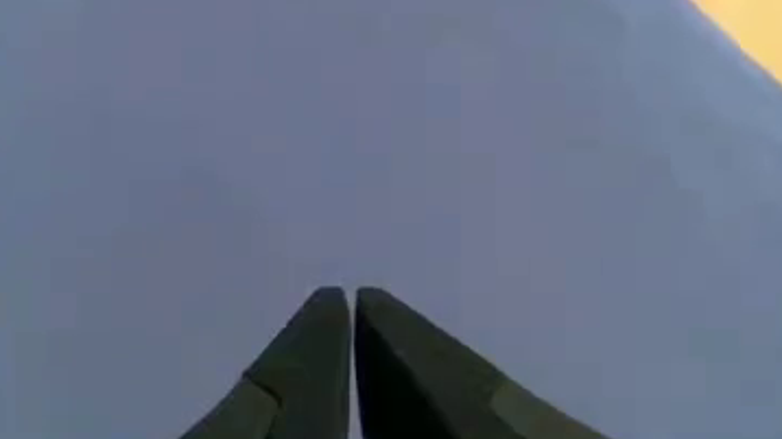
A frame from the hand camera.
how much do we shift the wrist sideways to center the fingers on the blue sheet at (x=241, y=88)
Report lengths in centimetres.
2.4 cm to the left.
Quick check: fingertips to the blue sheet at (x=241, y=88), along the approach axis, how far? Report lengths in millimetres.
94 mm.
